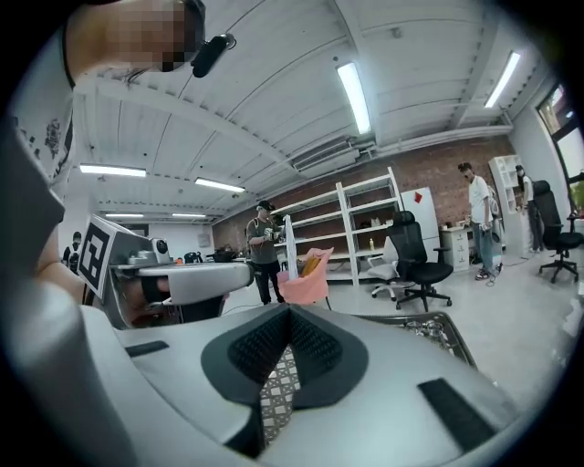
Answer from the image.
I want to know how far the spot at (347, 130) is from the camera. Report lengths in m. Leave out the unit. 1.952
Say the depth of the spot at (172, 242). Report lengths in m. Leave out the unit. 3.959
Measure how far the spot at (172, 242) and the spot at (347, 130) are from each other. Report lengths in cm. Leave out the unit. 599.2
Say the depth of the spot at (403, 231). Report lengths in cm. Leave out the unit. 141.5
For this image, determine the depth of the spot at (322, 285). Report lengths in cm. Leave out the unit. 142.0
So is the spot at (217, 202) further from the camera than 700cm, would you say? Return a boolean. false
